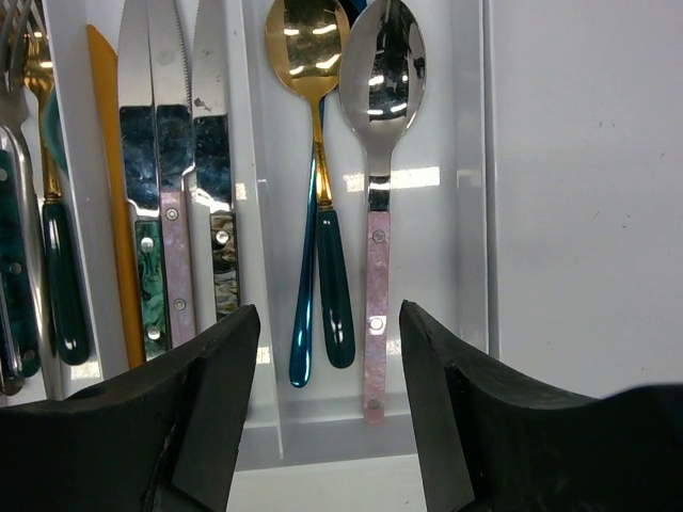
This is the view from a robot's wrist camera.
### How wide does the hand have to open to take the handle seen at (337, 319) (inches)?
About 0.5 in.

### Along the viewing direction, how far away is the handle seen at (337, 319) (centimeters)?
About 21.7 cm.

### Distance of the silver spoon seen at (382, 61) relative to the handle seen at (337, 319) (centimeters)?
About 12.6 cm.

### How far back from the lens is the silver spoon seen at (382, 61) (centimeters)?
About 19.4 cm.

